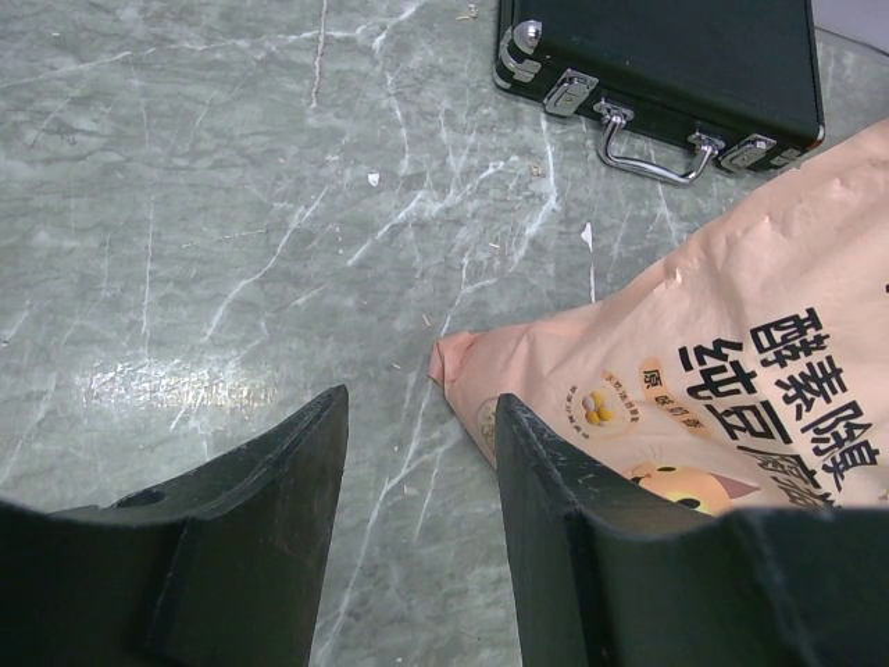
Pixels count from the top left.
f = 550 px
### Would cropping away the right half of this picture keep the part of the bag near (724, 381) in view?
no

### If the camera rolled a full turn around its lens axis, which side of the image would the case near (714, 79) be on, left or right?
right

